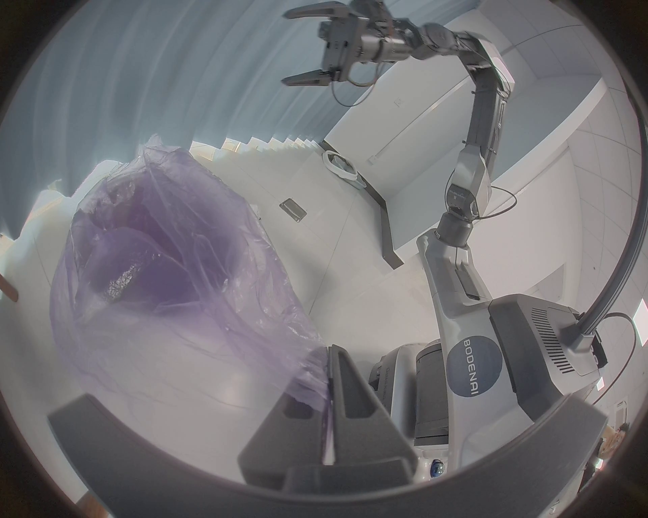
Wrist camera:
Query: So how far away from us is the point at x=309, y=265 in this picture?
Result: 65.1 cm
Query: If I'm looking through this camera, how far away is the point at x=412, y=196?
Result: 152.1 cm
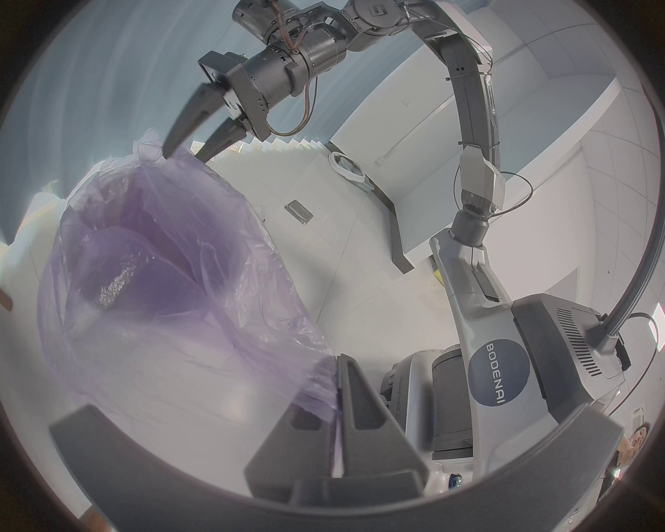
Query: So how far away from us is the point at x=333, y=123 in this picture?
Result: 141.3 cm
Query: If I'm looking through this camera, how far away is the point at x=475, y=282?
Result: 26.6 cm
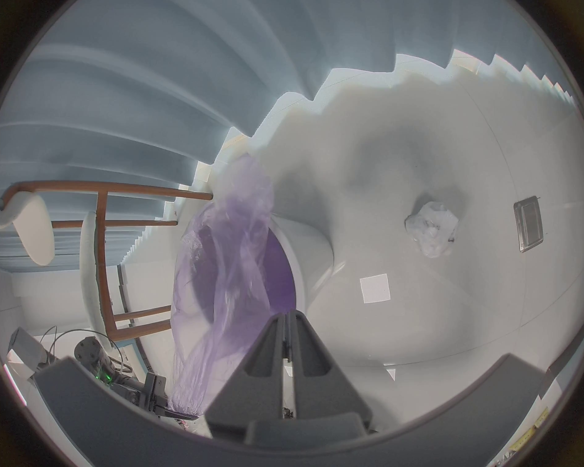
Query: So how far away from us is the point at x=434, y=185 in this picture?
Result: 26.1 cm
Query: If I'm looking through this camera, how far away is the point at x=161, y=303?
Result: 88.4 cm
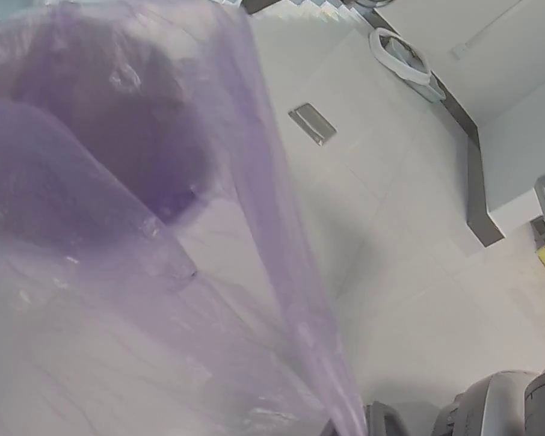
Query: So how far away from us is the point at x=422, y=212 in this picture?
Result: 85.6 cm
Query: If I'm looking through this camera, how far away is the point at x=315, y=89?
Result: 89.6 cm
